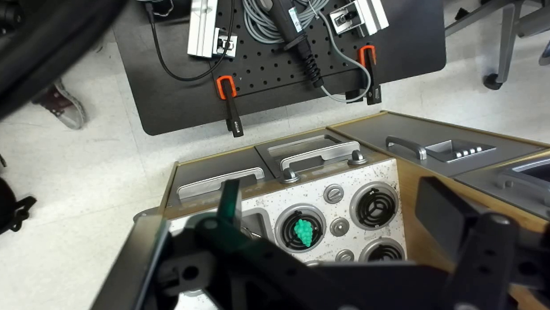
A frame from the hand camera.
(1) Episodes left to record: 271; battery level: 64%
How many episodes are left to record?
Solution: There are 271 episodes left to record.
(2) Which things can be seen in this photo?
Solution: There is a toy stove with burners, a green bunch of toy grapes, a black table with cables and clamps, a shoe, and part of a chair.
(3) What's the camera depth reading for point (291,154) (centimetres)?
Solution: Its depth is about 107.3 cm.
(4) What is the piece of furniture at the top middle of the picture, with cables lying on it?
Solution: A black table
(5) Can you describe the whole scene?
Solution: The camera looks down at a play kitchen with a speckled cooktop, with a green bunch of toy grapes on one burner. Behind it is a black table holding cables and equipment, with orange-tipped clamps on its edge. The floor is pale, and dark gripper parts show at the bottom of the view.
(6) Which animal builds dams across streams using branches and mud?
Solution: The beaver
